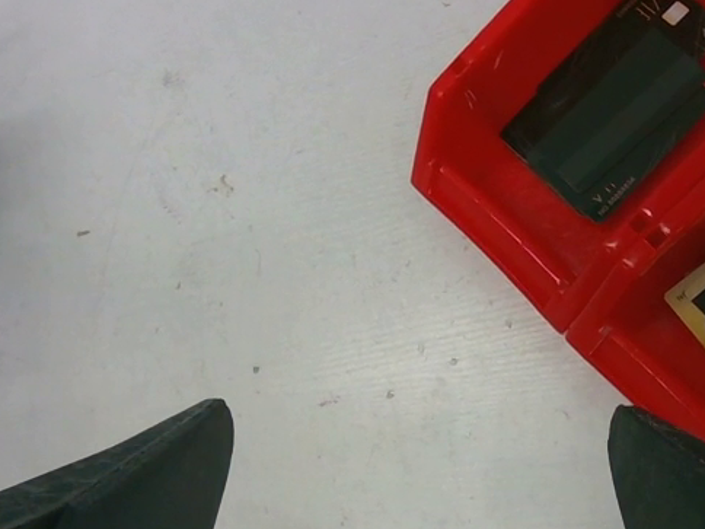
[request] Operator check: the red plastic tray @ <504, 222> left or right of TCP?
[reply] right
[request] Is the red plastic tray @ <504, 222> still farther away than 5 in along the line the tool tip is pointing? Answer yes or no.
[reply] yes
